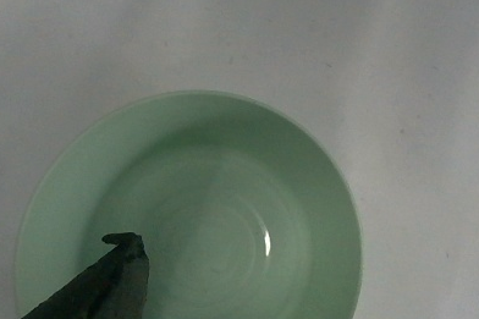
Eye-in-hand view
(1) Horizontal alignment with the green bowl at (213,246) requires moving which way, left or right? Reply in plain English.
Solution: The lateral correction needed for the green bowl at (213,246) is to the left.
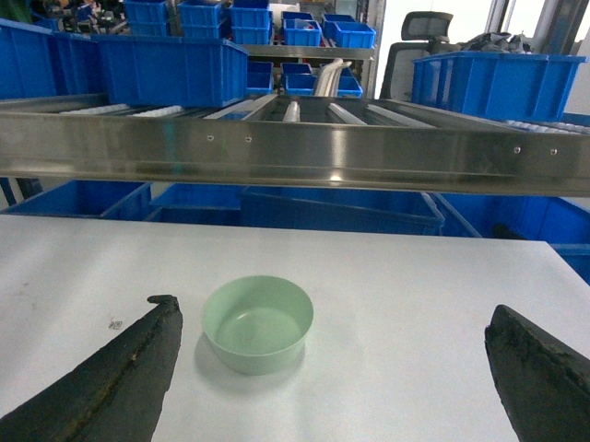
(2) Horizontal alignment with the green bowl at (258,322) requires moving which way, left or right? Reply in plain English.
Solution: The lateral correction needed for the green bowl at (258,322) is to the left.
